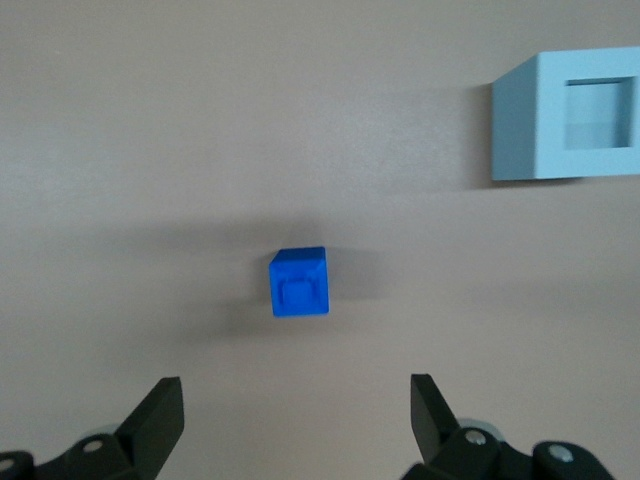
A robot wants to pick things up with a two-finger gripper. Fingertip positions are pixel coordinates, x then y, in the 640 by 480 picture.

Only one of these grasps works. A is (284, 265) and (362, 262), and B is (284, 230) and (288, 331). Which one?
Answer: B

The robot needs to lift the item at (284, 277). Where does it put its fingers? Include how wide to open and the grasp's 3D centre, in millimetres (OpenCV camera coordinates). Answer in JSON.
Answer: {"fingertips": [[262, 283], [341, 278]], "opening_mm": 67, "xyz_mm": [-19, 34, 329]}

